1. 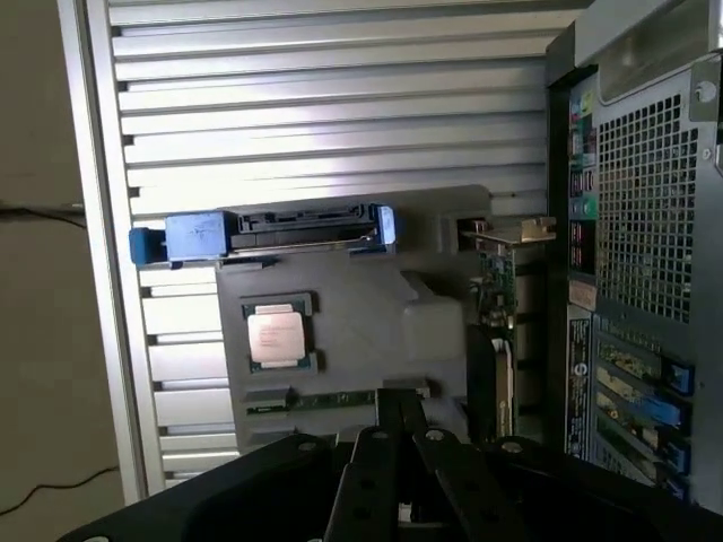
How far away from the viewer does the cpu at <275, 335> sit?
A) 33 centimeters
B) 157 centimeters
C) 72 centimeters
A
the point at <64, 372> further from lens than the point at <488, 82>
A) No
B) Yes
B
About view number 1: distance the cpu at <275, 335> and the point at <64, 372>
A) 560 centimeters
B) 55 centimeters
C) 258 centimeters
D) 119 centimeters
D
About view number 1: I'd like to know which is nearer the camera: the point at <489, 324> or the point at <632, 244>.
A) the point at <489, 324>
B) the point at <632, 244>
B
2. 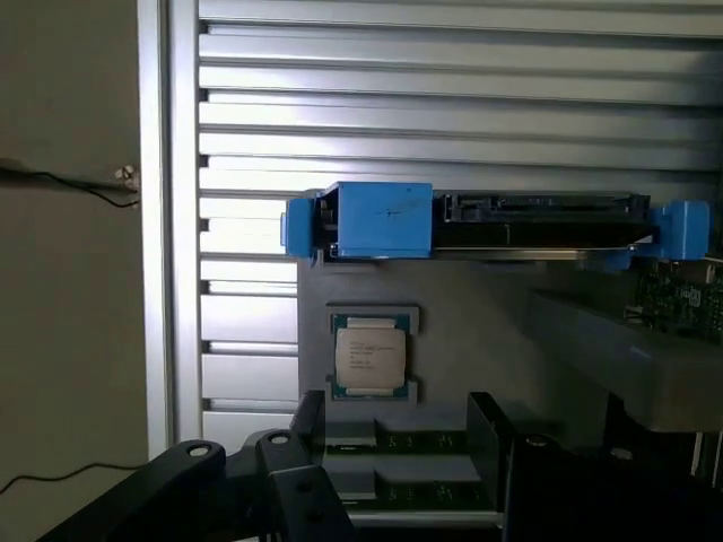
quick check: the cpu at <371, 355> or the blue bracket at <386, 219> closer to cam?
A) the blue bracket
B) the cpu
A
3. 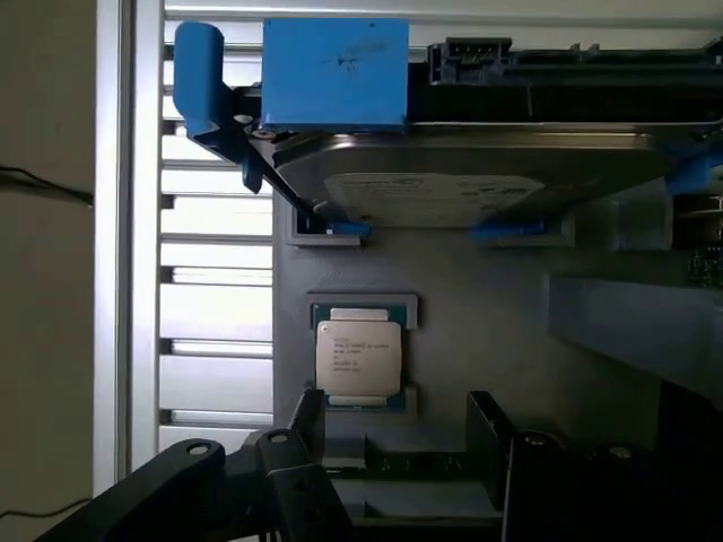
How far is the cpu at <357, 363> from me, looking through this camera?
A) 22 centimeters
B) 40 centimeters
A
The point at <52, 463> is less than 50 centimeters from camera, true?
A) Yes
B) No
B
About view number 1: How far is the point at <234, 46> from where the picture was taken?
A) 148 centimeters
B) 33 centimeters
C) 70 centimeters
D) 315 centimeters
B
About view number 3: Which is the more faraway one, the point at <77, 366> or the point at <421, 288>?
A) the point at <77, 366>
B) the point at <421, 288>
A
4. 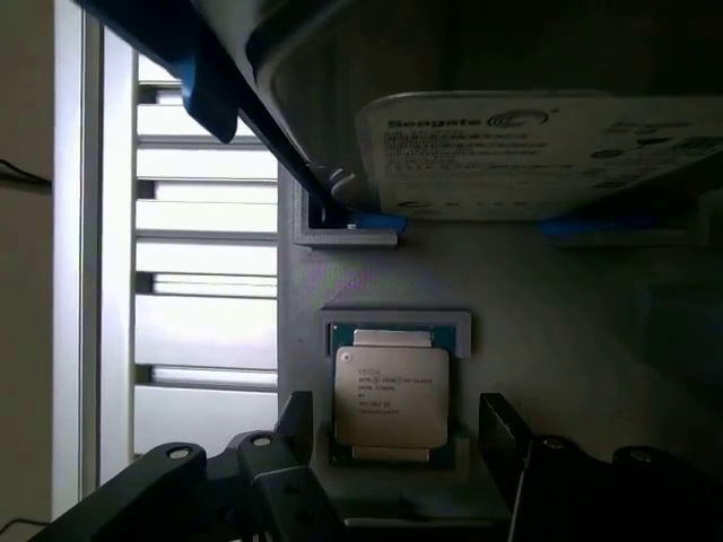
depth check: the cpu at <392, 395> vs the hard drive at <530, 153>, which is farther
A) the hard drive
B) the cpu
B
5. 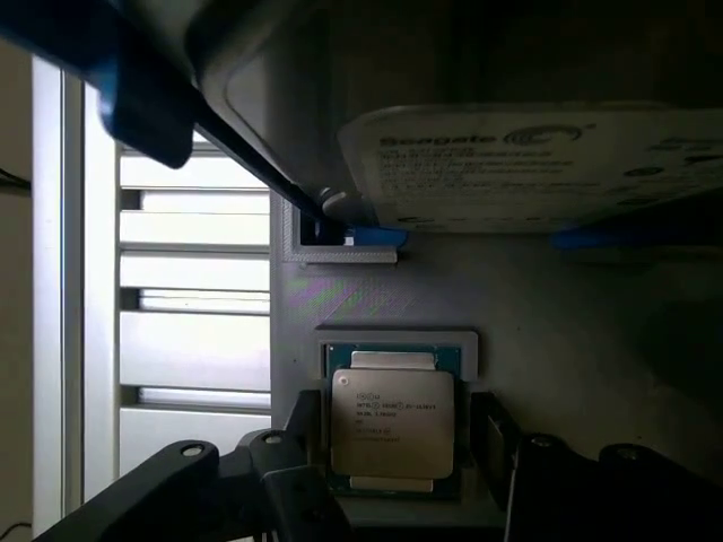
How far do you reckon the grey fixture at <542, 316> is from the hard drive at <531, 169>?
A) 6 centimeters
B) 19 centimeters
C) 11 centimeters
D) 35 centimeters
C
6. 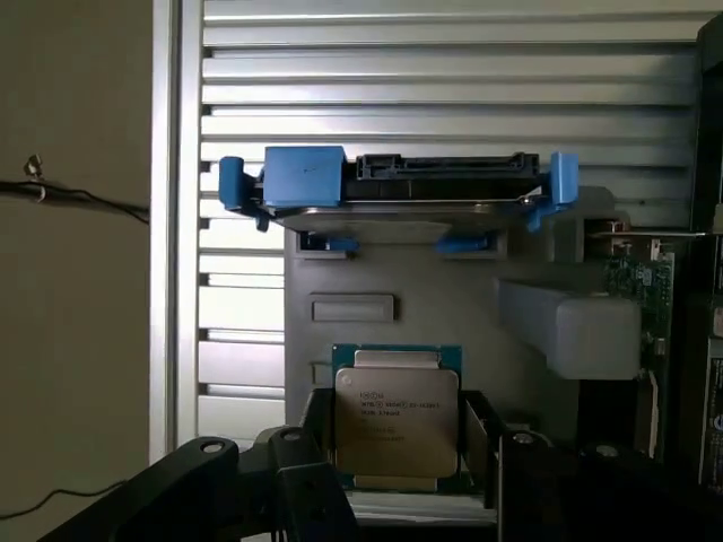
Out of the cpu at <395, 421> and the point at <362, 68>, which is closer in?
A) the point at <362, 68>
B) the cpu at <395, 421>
B
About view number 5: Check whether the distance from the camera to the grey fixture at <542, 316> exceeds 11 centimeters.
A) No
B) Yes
B
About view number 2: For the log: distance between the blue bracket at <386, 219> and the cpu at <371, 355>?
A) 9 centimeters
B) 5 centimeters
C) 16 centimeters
C
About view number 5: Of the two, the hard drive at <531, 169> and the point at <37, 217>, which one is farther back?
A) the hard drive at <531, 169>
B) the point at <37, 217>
B
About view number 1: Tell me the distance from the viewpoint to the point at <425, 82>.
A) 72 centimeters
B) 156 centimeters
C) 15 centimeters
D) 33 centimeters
D
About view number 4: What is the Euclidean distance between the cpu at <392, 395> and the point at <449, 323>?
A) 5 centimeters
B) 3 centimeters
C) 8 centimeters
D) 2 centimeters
B
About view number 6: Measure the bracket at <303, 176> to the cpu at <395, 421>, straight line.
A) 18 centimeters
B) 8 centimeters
B
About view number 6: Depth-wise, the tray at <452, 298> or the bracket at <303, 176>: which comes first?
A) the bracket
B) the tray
A
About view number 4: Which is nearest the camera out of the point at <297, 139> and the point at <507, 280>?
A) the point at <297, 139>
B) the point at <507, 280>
A
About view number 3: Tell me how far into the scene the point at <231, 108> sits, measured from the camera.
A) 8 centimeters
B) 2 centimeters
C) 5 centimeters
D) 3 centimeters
A
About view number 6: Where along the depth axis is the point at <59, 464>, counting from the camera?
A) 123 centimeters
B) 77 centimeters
A
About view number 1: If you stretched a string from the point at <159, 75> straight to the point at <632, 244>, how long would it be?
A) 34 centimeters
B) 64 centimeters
A
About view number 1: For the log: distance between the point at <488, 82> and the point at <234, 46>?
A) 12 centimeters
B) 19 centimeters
B
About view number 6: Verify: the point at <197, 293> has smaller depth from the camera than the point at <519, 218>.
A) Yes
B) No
B
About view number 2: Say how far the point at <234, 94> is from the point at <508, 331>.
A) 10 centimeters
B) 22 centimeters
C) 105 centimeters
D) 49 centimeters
B
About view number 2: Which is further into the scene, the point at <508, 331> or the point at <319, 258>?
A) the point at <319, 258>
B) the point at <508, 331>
B
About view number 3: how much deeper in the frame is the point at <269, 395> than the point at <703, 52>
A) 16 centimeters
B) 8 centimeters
A
